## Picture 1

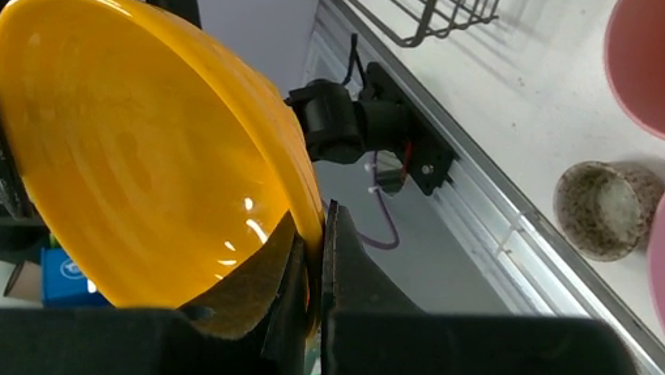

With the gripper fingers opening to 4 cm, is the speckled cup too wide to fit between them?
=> yes
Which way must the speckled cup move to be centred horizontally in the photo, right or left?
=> left
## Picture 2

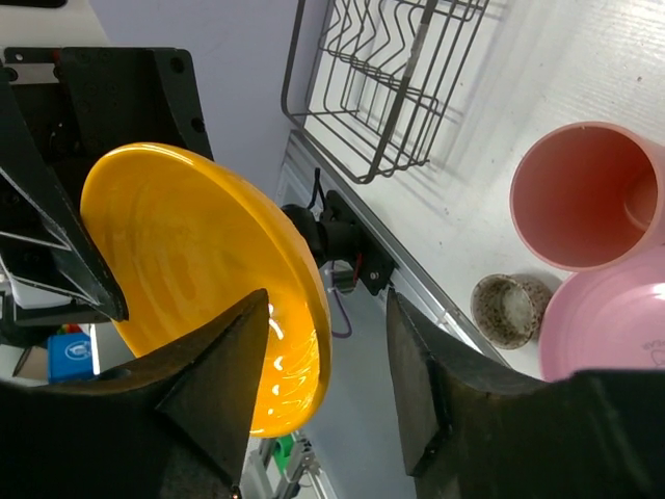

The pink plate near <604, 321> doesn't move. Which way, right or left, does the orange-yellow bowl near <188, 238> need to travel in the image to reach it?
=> right
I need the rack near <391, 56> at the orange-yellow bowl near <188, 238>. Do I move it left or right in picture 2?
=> left
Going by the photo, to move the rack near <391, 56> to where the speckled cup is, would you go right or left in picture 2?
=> right
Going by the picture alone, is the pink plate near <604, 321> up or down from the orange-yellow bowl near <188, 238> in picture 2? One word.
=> down
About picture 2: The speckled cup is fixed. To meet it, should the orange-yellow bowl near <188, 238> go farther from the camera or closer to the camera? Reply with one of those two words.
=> farther
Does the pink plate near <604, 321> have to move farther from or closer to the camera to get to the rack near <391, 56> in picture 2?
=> farther
